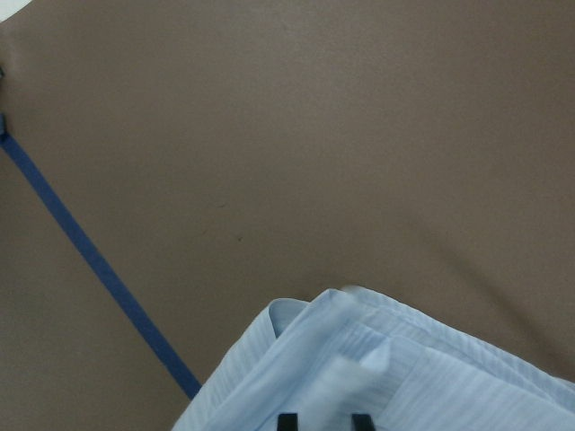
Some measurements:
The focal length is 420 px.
Checking: how far is the surface at <455, 52> from my camera right now? -> Around 213 mm
Compute the depth of the surface at <141, 400> in camera coordinates. -> Around 232 mm
Could you figure out which of the surface at <245, 250> and the surface at <525, 340> is farther away? -> The surface at <245, 250>
What depth would a depth sensor at the camera report for the surface at <15, 86>? -> Around 272 mm
What depth would a depth sensor at the camera report for the surface at <93, 336>? -> Around 242 mm
From the camera, how far is the surface at <96, 266>? -> Around 246 mm
How far is the surface at <455, 52> from the surface at <96, 266>? -> Around 232 mm
If you measured straight from the surface at <93, 336> to the surface at <525, 340> with a ruler, what would you get? -> Around 229 mm
